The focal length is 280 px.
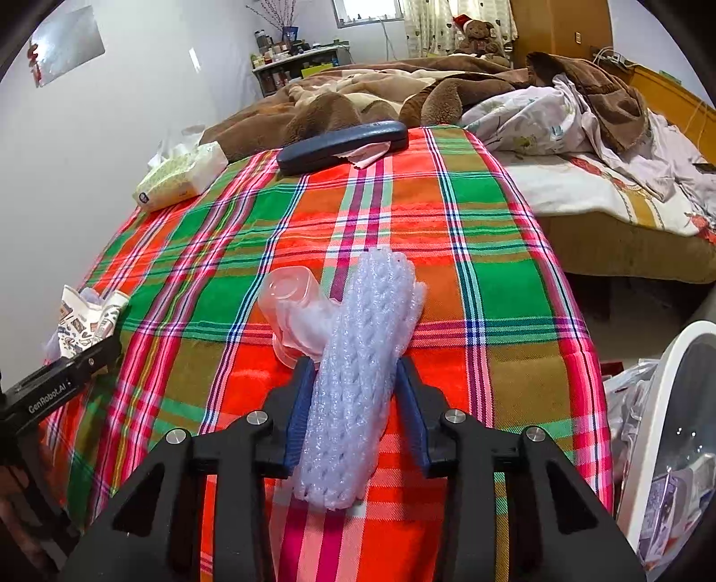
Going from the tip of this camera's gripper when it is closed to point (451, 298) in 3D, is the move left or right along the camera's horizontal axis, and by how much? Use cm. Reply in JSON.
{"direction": "right", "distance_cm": 5.3}

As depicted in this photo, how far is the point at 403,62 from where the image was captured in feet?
3.31

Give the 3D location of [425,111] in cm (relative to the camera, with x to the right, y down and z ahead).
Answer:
(12.9, -32.0, 38.6)

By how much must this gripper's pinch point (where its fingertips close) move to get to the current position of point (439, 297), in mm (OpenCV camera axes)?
(47, -36, 16)

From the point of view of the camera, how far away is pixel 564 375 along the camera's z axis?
0.10 meters

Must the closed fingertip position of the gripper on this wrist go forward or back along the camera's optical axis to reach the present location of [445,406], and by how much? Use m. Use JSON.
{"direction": "back", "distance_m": 0.048}

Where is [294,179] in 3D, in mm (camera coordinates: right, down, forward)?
(-59, -123, 266)

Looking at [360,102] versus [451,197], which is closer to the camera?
[451,197]

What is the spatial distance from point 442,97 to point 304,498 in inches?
21.44

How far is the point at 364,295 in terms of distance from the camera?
0.410 feet

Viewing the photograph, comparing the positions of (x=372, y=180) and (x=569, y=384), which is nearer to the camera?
(x=569, y=384)

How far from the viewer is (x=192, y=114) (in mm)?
1137

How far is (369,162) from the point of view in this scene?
0.840 ft

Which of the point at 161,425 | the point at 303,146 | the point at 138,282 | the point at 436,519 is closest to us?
the point at 436,519

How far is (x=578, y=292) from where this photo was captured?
496 millimetres

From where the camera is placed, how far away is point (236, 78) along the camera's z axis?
1396mm

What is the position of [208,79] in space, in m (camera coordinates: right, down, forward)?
(-0.908, -1.381, 1.163)

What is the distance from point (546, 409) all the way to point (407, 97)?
693mm

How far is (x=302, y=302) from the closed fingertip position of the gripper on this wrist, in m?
0.04

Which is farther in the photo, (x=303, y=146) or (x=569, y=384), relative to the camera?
(x=303, y=146)

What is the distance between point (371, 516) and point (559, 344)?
0.12 m

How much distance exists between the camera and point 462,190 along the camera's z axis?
202 millimetres

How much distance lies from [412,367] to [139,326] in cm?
21.8

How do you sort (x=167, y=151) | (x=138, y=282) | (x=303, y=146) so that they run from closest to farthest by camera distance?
(x=138, y=282), (x=303, y=146), (x=167, y=151)

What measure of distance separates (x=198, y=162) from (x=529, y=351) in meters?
0.40

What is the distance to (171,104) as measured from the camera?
3.177 feet

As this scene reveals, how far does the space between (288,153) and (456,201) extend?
186 millimetres
